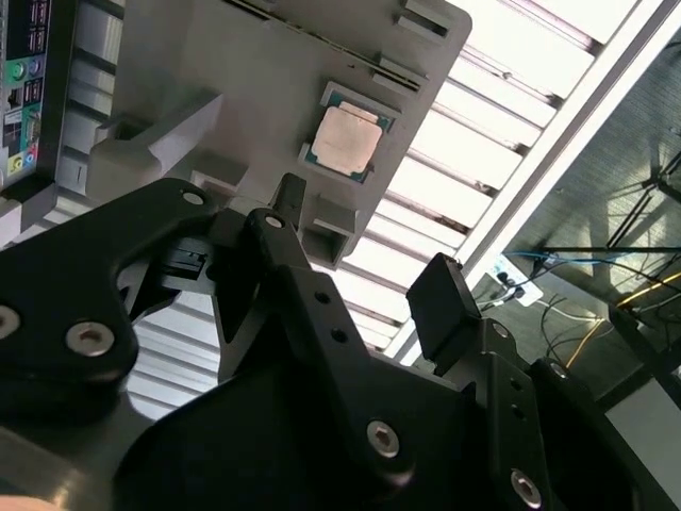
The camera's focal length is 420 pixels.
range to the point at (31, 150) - 313 millimeters
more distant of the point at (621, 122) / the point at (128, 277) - The point at (621, 122)
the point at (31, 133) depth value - 302 millimeters
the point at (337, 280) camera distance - 395 millimeters
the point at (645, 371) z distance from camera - 1544 millimeters
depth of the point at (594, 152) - 1158 millimeters
